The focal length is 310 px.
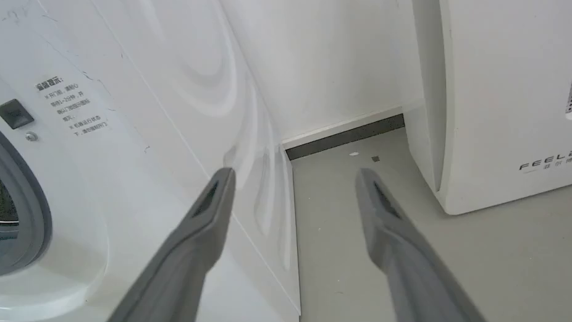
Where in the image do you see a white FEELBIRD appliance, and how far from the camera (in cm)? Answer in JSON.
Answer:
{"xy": [545, 64], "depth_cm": 36.4}

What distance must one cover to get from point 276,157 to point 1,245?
1.625ft

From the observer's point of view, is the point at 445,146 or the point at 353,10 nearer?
the point at 445,146

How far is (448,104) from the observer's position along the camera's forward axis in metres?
0.42

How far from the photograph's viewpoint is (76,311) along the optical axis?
15.46 inches

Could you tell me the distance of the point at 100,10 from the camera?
23.6 centimetres

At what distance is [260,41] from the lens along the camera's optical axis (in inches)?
27.29

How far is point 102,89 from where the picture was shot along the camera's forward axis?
21.8 centimetres

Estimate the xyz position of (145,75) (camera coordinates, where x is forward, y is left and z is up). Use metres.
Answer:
(0.273, 0.127, 0.077)

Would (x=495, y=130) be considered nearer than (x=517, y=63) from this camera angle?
No

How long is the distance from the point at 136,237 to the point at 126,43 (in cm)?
18.6

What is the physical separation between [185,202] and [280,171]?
1.413 ft

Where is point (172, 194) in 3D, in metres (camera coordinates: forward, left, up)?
(0.275, 0.103, -0.030)

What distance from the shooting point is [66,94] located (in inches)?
8.57

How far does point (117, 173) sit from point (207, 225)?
8.45 inches

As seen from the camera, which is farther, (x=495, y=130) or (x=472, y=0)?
(x=495, y=130)

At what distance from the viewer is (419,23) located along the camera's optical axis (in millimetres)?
384

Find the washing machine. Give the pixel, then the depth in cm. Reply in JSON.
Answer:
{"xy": [99, 126], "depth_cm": 23.3}

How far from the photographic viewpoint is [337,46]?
698mm
